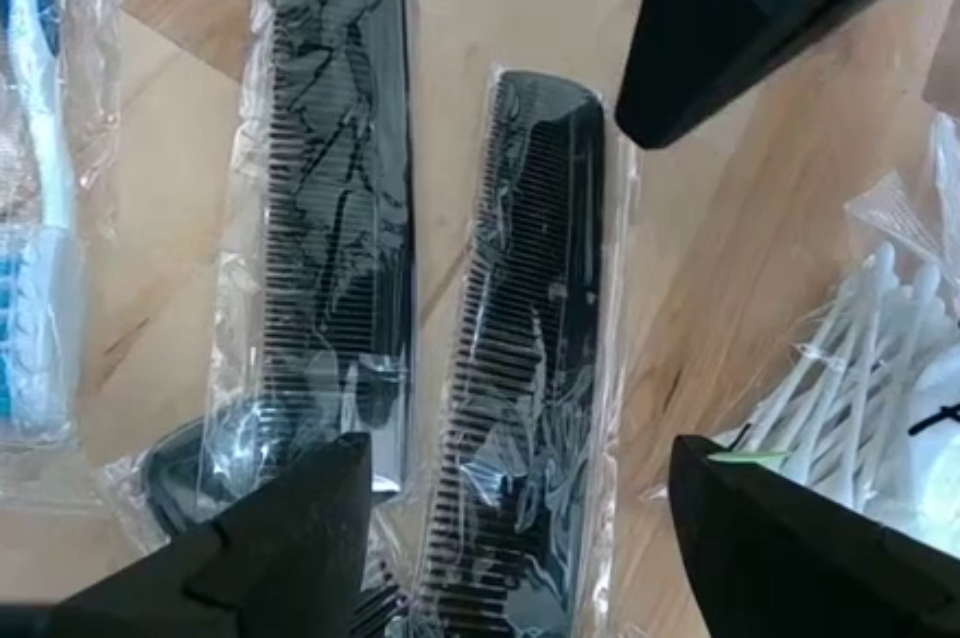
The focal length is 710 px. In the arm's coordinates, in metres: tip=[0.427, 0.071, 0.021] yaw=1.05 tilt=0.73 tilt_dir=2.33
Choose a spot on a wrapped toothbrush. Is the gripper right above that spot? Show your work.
Wrapped toothbrush: pixel (3, 186)
Spot straight below the gripper: (466, 487)
Offset right in the picture: about -0.090 m
Offset up in the picture: about 0.051 m
Picture right, in the arm's axes = (cos(yaw), sin(yaw)) = (cos(1.05), sin(1.05)) = (0.498, 0.867)
Picture up, in the arm's axes = (-sin(yaw), cos(yaw)) = (-0.867, 0.498)
Move = offset right * picture right + offset up * picture up = -0.090 * (0.498, 0.867) + 0.051 * (-0.867, 0.498) = (-0.089, -0.053) m
Target = tip + move = (0.427, 0.071) + (-0.089, -0.053) = (0.338, 0.018) m
Distance to move = sqrt((-0.089)^2 + (-0.053)^2) = 0.104 m
Lined up (within 0.02 m)? 0.104 >= 0.02, so no
